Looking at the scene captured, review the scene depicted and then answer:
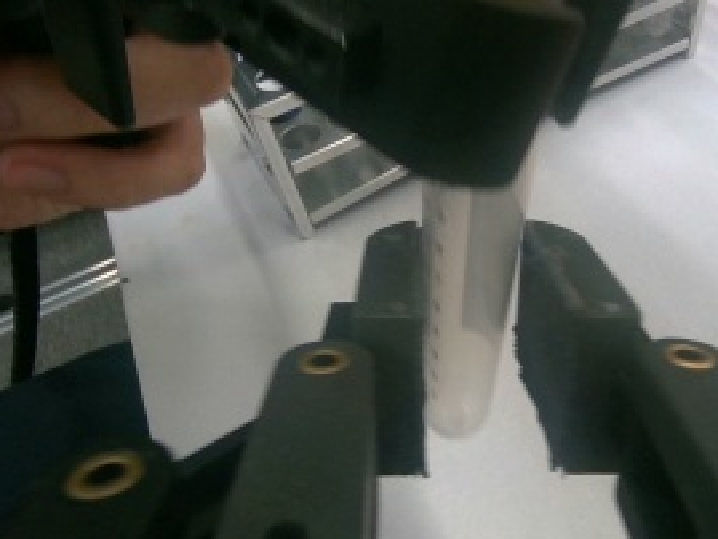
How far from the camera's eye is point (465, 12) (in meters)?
0.057

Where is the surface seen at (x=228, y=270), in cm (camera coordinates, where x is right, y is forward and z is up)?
(-6.0, 28.0, -0.1)

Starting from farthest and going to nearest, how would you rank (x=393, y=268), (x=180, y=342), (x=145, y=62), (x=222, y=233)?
(x=222, y=233) → (x=180, y=342) → (x=145, y=62) → (x=393, y=268)

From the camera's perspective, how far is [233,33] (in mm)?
77

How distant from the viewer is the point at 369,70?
6.9 centimetres

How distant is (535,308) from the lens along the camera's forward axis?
0.085m

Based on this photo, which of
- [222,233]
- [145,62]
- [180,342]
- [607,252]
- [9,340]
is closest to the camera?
[145,62]

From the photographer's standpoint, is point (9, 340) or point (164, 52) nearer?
point (164, 52)

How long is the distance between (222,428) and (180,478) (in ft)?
0.557

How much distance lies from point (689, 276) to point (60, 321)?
4.115 ft

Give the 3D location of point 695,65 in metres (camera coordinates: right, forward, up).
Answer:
(0.186, 0.302, 0.114)

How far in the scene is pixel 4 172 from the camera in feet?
0.477

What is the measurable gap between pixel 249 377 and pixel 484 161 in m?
0.187

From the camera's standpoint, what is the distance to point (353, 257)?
0.875ft

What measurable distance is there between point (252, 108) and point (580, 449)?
18.9 cm

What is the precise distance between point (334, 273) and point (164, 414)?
8.9 cm

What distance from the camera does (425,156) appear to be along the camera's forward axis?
71mm

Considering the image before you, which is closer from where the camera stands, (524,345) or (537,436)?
(524,345)

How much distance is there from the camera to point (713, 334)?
7.83 inches

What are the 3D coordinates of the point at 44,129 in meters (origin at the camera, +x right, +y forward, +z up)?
(-0.069, 0.137, 0.031)

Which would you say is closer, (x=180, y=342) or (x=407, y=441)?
(x=407, y=441)

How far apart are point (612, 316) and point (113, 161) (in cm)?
12.6

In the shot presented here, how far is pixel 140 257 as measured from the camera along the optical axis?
300 millimetres
